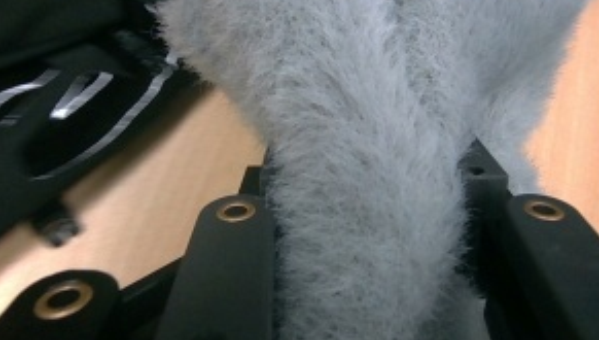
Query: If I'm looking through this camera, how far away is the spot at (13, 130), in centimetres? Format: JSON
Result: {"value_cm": 15.9}
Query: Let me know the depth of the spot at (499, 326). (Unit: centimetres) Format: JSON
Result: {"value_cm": 7.3}
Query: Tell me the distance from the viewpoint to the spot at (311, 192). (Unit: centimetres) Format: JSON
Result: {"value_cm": 8.0}
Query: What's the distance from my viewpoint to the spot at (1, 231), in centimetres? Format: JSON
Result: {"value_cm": 14.9}
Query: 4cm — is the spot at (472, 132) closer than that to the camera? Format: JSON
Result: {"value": false}
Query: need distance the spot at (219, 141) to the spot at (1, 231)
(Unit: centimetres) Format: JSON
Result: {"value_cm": 7.8}
